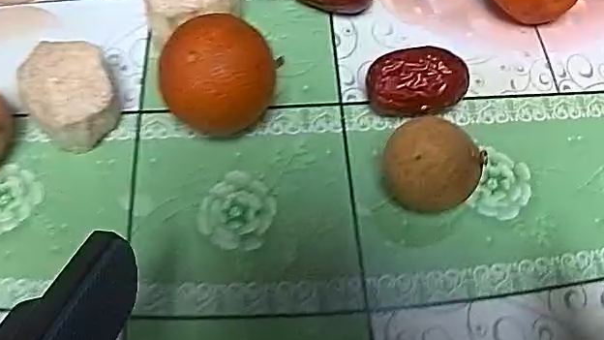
The width of the orange at x=215, y=60 is 0.030 m.
The camera sees the orange at x=215, y=60 at a depth of 0.143 m.
